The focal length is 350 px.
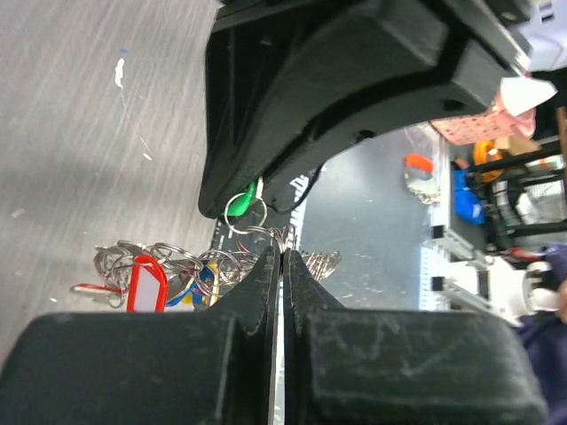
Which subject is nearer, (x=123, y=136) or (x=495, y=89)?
(x=495, y=89)

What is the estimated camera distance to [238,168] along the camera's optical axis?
0.13m

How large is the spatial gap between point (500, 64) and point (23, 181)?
0.34 metres

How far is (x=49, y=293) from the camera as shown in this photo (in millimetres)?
287

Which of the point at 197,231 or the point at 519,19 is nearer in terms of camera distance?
the point at 519,19

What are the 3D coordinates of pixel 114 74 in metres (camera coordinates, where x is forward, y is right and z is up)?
(0.355, -0.174, 0.141)

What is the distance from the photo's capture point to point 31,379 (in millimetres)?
30

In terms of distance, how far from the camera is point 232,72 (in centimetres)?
13.1

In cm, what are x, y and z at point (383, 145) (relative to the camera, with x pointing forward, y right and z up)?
(68.6, 19.8, 13.1)

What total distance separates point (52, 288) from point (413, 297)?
0.58 metres

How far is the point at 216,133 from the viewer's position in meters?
0.15

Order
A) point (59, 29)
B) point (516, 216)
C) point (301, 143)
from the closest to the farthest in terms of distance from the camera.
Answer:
point (301, 143)
point (59, 29)
point (516, 216)

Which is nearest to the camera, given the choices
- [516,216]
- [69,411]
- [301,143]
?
[69,411]

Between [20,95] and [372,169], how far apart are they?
0.52 metres

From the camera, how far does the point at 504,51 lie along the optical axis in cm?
8.9

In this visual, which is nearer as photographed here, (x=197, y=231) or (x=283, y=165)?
(x=283, y=165)

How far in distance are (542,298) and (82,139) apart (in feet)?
3.18

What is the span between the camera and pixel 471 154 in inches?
127.77

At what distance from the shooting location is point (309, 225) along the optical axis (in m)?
0.51

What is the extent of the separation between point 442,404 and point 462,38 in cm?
8.7

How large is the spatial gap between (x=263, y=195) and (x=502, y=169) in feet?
11.99

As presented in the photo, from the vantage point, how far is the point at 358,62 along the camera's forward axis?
0.09 metres

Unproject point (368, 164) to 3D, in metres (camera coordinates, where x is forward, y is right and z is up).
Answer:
(0.638, 0.156, 0.088)
